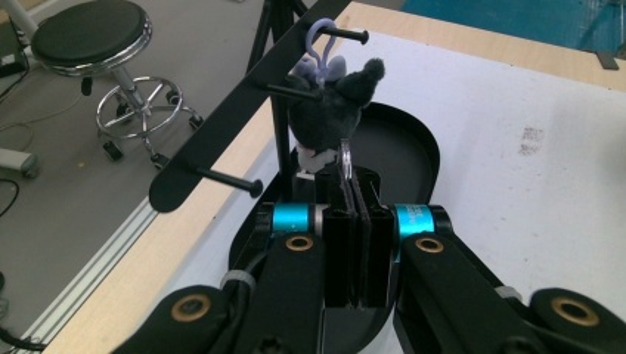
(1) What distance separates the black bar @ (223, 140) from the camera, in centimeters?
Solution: 18 cm.
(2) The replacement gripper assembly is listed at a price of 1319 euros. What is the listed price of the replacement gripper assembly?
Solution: The listed price of the replacement gripper assembly is 1319 euros.
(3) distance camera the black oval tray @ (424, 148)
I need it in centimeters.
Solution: 38 cm.
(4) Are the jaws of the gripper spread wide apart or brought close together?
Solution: The jaws of the gripper are brought close together.
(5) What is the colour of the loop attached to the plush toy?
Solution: The loop attached to the plush toy is light purple.
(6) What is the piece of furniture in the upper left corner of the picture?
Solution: It is a round stool with a wheeled metal base.
